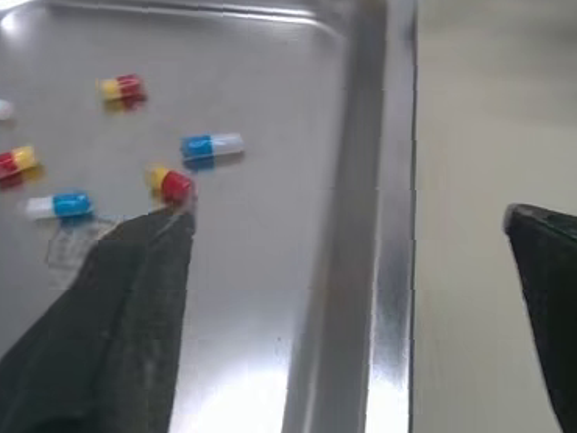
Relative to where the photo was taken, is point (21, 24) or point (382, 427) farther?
point (21, 24)

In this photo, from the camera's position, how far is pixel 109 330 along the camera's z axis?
6.6cm

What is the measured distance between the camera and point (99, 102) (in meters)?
0.237

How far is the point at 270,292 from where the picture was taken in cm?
18.2

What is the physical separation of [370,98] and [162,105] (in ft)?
0.264

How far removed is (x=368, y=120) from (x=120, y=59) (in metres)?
0.113

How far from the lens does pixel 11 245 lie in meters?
0.192

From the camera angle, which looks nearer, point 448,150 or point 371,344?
point 371,344

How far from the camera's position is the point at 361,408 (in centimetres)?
13.9

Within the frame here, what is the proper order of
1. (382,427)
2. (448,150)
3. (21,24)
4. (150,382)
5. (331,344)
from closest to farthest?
(150,382) → (382,427) → (331,344) → (448,150) → (21,24)

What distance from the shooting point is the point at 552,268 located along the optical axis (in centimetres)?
8.6

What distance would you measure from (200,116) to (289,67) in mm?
46

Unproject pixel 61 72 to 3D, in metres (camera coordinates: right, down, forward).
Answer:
(-0.092, -0.059, 0.247)

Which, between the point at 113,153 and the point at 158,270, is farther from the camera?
the point at 113,153

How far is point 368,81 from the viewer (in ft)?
0.736

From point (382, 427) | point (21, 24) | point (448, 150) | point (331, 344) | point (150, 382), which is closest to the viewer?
point (150, 382)

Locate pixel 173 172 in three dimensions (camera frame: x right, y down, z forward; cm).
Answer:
(-3.8, -1.5, 20.3)

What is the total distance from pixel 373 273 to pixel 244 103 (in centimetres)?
10.6

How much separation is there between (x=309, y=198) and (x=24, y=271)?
0.299ft

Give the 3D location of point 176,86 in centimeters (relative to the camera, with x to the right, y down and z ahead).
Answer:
(-4.4, -5.2, 24.3)

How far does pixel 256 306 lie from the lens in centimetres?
17.9

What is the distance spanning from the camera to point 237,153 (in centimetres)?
22.0

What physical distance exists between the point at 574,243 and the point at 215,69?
0.195m
